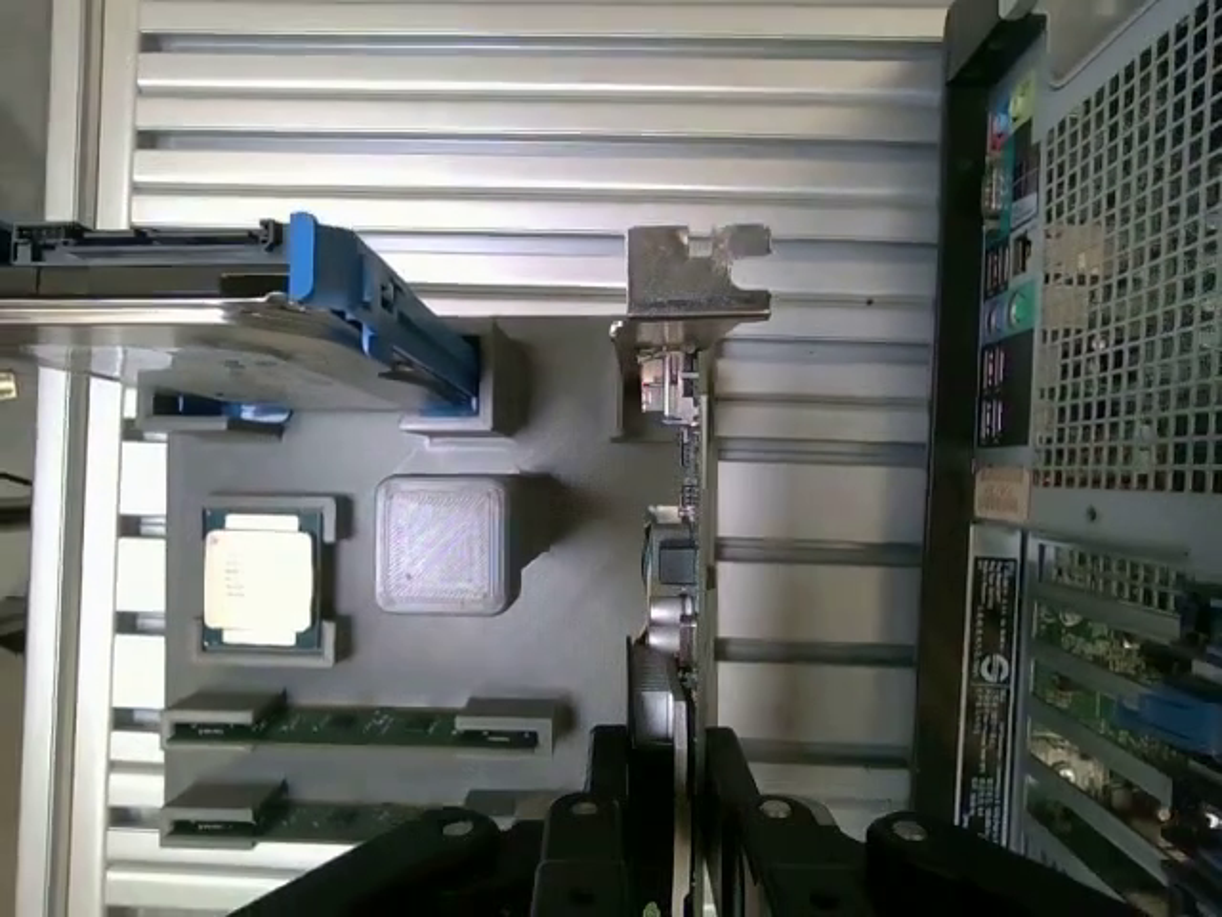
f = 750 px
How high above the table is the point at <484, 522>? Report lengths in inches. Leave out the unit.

5.7

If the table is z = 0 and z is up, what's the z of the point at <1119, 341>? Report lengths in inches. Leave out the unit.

3.8

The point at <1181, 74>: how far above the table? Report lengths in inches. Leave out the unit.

4.5

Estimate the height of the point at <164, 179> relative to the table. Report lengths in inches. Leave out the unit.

0.0

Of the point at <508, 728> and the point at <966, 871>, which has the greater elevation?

point at <966, 871>

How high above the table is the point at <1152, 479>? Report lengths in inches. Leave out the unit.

4.3

